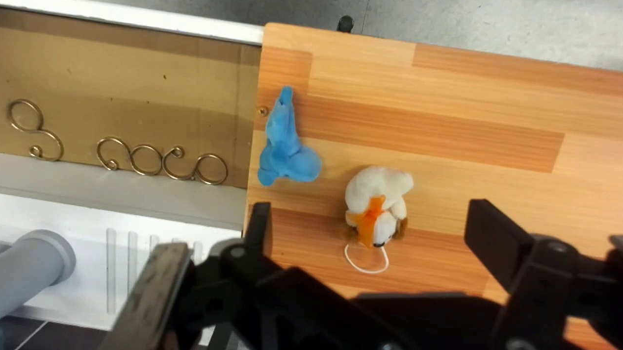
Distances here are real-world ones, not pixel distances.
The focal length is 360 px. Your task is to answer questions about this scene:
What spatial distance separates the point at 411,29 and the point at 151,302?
0.771 metres

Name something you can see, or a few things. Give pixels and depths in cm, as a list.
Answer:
- blue plush (287, 150): 26.2 cm

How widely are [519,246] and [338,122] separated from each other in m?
0.182

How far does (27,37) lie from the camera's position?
364 mm

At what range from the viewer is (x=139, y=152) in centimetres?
40.2

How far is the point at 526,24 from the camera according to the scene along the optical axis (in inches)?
28.48

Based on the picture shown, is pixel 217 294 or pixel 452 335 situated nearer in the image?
pixel 452 335

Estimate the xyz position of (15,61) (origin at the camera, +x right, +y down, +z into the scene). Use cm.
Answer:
(-30.5, -11.7, 37.3)

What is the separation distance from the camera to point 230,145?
398 millimetres

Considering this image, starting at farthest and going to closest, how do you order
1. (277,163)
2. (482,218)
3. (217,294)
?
(277,163), (482,218), (217,294)

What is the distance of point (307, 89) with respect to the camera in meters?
0.280

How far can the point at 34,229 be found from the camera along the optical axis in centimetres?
33.5

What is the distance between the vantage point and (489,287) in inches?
12.72

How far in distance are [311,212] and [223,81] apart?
0.552 feet

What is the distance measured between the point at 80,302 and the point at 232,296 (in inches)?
13.67

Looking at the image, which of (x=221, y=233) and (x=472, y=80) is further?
(x=221, y=233)

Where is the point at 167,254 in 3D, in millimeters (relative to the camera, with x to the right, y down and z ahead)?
(-43, 24, 108)

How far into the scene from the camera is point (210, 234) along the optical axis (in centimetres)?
33.4
